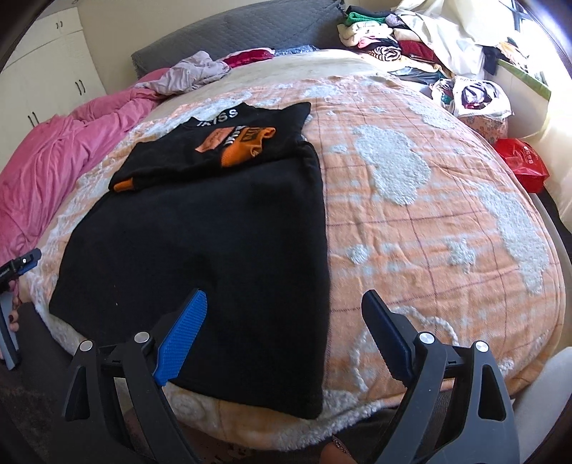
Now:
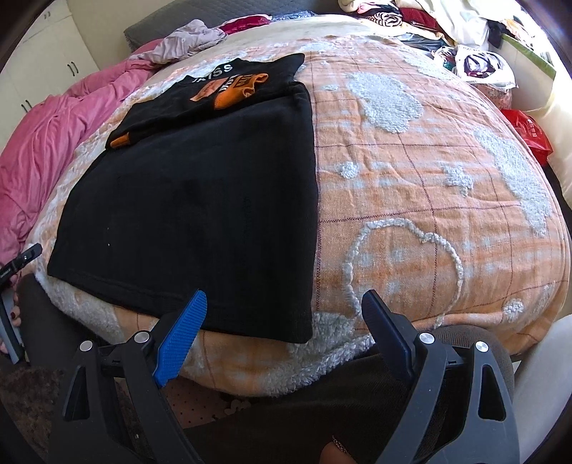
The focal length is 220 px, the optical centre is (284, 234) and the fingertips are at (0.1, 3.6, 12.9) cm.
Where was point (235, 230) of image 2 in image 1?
[248, 313]
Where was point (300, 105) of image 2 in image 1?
[311, 176]
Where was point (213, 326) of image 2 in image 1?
[229, 397]
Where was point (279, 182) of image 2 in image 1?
[291, 267]
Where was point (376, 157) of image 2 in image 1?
[385, 237]
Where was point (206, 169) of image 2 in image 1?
[216, 241]
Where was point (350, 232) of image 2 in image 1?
[358, 321]
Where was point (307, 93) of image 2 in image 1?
[316, 157]
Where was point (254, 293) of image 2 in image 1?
[268, 373]
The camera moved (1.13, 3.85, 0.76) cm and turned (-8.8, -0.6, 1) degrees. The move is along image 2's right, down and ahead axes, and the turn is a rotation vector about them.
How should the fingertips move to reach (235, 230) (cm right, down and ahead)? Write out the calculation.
In image 1: (248, 313)
Lens distortion: too large to triangulate
Depth by eye ≈ 15.4 cm
Right of the camera = (x - centre x) * depth / focal length = (235 - 284) * 15.4 / 220 = -3.4 cm
Down from the camera = (y - centre y) * depth / focal length = (230 - 234) * 15.4 / 220 = -0.3 cm
From the fingertips = (right, down, depth) - fingertips = (-3.4, -0.3, 15.4) - (0.1, 3.6, 12.9) = (-3.5, -3.9, 2.5) cm
Would the fingertips close on that exact spot? no
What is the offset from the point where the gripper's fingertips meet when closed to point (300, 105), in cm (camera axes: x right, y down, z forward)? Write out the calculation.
In image 1: (311, 176)
Lens distortion: too large to triangulate
Depth by eye ≈ 19.1 cm
Right of the camera ≈ 1.6 cm
Down from the camera ≈ -12.8 cm
From the fingertips = (right, down, depth) - fingertips = (1.6, -12.8, 19.1) - (0.1, 3.6, 12.9) = (1.5, -16.4, 6.2) cm
Would the fingertips close on that exact spot? no
